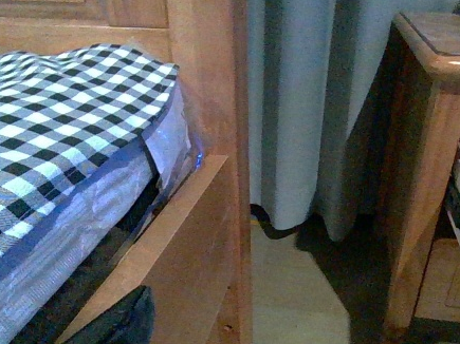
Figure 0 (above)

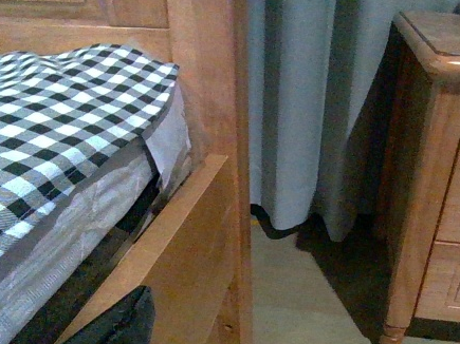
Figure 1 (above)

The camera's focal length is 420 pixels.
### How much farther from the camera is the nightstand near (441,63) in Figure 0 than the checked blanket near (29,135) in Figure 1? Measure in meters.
0.185 metres

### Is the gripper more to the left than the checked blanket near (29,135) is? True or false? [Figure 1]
false

